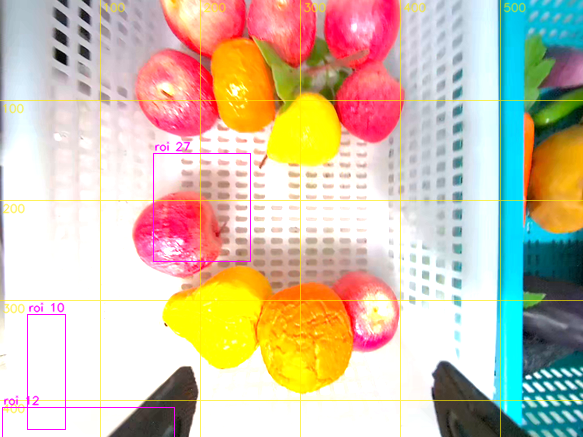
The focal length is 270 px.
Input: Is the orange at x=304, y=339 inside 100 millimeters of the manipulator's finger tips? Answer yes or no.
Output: Yes
